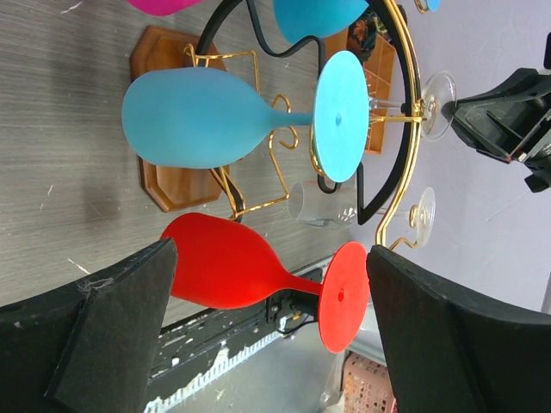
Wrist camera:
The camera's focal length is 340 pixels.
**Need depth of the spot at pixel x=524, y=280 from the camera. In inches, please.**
It's 29 inches away.

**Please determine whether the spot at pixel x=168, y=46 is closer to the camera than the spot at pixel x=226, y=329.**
yes

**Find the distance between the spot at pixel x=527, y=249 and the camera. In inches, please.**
The camera is 28 inches from the spot at pixel x=527, y=249.

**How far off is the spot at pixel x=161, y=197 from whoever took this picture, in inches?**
Approximately 16 inches.

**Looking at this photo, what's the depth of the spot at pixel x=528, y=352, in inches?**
Somewhere near 2 inches.

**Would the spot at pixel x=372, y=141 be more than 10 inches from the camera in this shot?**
yes

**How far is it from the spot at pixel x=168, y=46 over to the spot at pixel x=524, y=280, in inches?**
My estimate is 33 inches.

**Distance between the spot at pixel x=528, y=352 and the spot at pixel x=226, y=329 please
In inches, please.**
It's about 22 inches.

